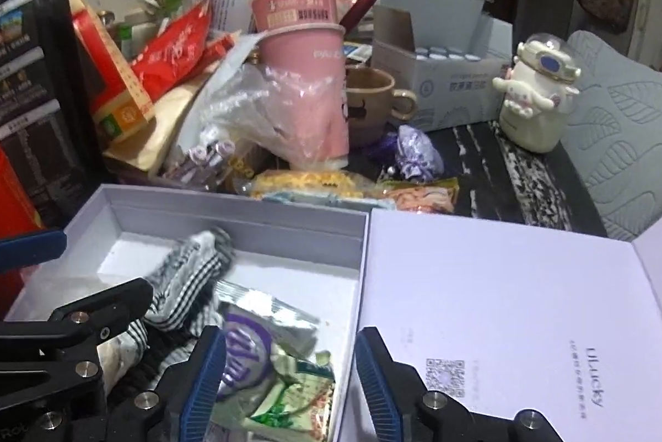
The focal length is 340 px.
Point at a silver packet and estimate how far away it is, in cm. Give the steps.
Pixel: (292, 326)
Edge pixels: (214, 291), (315, 341)
Span in the image = √((315 − 214)² + (341 − 291)²) = 113 px
Real span ≈ 6.9 cm
Distance = focal length × real span / span in the image = 340 × 6.9 / 113 = 20.8 cm
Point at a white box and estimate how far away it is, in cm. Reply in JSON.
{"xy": [397, 23], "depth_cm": 31.4}
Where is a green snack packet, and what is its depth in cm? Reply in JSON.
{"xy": [292, 416], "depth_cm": 16.0}
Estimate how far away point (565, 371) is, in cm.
12.0
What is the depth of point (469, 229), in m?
0.19
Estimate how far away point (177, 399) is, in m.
0.08
